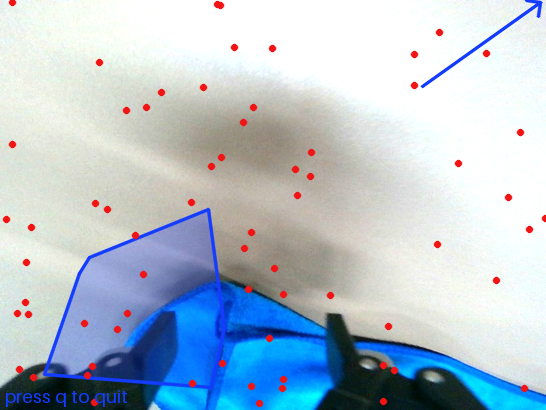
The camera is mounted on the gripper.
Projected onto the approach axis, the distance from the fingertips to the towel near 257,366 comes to 4 centimetres.
